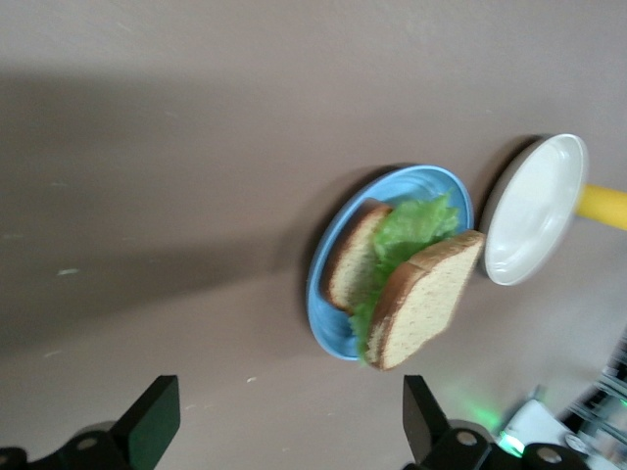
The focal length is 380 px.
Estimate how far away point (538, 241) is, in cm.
53.8
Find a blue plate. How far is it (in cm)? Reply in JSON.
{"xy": [328, 313], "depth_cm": 34.9}
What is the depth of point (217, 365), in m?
0.312
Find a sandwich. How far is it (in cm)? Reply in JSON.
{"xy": [407, 284], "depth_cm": 28.0}
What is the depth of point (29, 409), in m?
0.239
